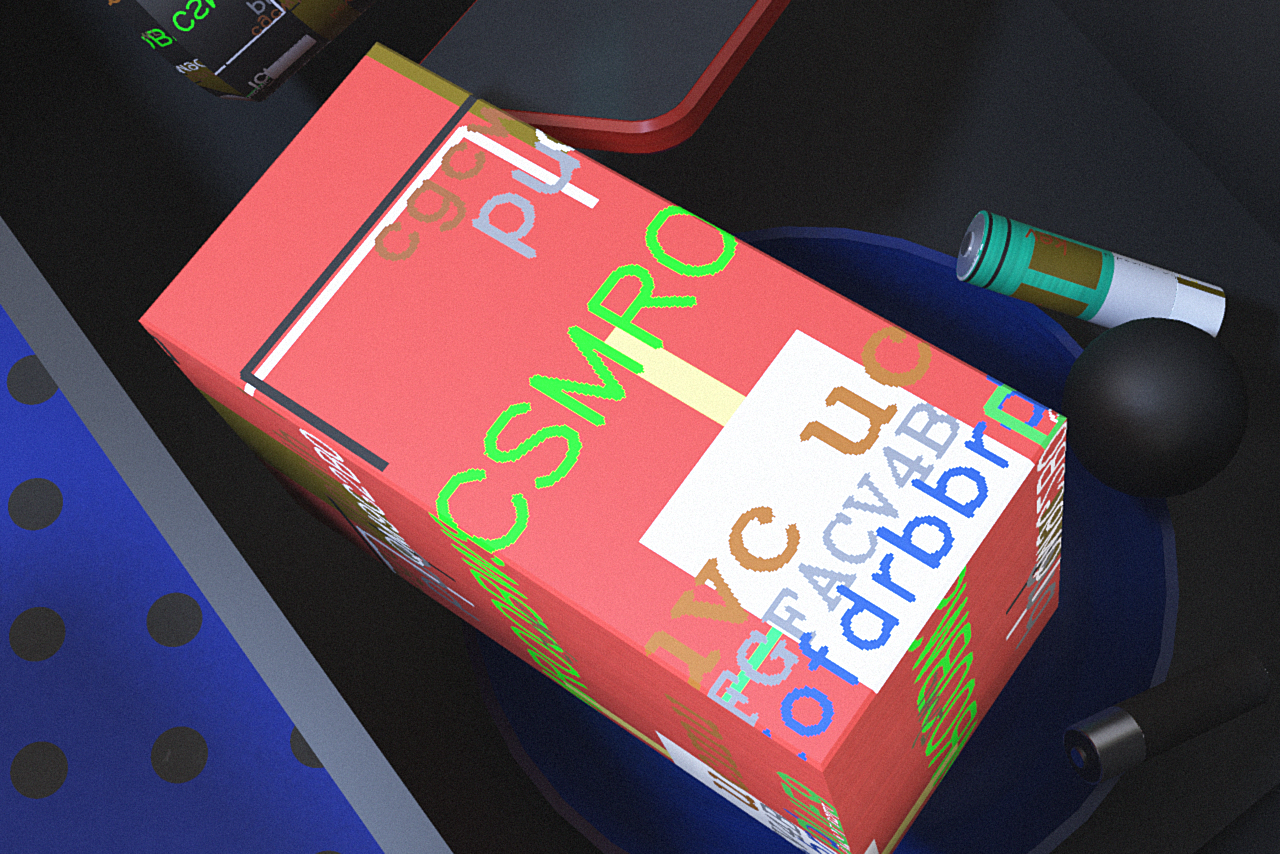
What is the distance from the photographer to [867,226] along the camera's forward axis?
0.545 m

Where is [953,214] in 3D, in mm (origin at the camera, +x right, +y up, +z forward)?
(88, 59, 546)

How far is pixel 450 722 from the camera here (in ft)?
1.632

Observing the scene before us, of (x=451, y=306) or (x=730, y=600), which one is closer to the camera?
(x=730, y=600)

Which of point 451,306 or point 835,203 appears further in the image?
point 835,203

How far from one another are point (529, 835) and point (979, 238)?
186mm

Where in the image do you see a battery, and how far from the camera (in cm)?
[1080, 277], 48.0 cm

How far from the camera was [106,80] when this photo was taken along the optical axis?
555mm

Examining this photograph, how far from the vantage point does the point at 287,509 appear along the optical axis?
515 millimetres

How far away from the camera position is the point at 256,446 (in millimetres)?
386

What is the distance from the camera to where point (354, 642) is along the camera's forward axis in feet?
1.652

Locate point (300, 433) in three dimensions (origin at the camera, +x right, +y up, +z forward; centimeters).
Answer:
(-5.8, -0.1, 33.6)

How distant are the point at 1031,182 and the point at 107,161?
0.259 meters

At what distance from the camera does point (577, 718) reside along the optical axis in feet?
1.576

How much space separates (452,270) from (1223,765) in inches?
10.52

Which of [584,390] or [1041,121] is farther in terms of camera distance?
[1041,121]

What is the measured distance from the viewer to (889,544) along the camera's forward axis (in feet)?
0.991

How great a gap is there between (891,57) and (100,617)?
26.9 cm
